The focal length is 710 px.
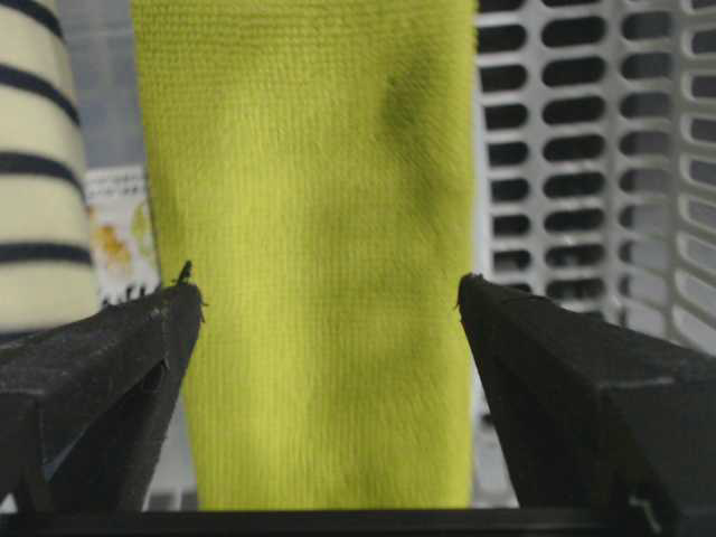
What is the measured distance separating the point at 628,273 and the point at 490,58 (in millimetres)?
98

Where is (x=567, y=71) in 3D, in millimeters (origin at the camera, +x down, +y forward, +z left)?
(-71, 260, -82)

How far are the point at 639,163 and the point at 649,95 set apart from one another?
2.5 centimetres

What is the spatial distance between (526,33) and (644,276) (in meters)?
0.104

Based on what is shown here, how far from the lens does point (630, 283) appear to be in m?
0.276

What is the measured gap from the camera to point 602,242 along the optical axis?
10.84 inches

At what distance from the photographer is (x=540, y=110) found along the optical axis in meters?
0.260

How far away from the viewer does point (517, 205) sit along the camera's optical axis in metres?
0.273

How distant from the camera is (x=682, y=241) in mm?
256

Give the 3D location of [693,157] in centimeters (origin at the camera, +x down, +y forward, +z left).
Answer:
(-3.7, 24.3, -11.9)

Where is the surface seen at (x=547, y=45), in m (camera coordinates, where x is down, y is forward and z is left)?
(-0.080, 0.258, -0.074)

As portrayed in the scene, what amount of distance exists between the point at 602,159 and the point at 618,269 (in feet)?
0.142

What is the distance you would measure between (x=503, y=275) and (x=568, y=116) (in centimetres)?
6.4

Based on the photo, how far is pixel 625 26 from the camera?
254 mm

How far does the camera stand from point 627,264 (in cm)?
27.5

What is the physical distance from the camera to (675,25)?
0.807 ft

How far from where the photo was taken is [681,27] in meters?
0.242
